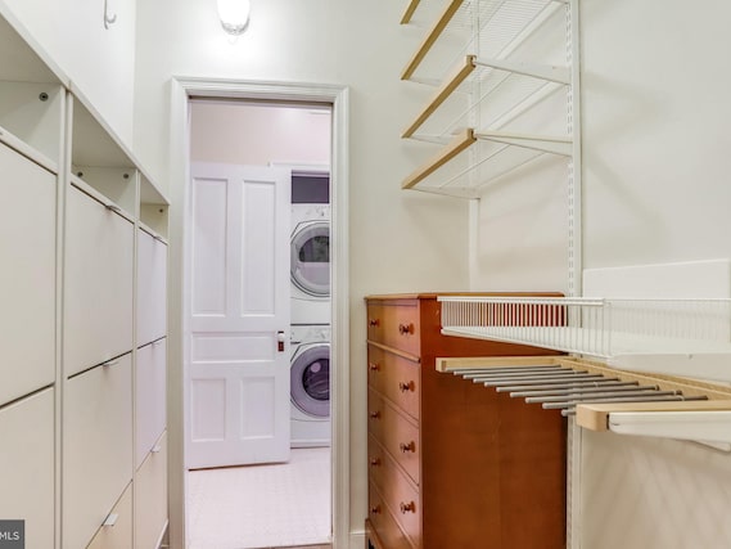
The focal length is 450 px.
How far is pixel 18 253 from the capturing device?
28.8 inches

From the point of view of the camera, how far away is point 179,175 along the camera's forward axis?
206 centimetres

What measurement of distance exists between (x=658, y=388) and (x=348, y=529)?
5.22ft

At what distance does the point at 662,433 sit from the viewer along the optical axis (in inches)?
27.8

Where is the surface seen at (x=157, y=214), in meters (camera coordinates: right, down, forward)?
(-0.96, -0.28, 2.03)

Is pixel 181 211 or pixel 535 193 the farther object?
pixel 181 211

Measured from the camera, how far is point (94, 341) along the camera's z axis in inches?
42.6

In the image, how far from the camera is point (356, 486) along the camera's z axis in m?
2.14

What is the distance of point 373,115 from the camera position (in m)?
2.23

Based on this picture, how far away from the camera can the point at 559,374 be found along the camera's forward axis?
1.25 m

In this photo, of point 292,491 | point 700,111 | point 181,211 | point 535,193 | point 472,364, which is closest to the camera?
point 700,111

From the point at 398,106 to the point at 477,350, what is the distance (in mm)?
1330

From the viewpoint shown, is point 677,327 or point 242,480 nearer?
point 677,327

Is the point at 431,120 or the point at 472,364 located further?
the point at 431,120

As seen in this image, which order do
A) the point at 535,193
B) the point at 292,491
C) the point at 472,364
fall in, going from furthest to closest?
the point at 292,491, the point at 535,193, the point at 472,364

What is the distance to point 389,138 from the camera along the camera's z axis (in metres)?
2.24

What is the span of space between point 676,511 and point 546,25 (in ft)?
5.09

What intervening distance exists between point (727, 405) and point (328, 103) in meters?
1.97

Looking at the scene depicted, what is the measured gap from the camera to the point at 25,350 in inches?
29.5

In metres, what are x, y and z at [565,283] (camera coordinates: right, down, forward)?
(0.68, 0.03, 1.56)

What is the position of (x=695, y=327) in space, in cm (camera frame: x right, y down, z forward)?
(74, 12, 105)

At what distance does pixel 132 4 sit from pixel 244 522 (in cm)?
257

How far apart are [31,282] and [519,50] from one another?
1826 millimetres
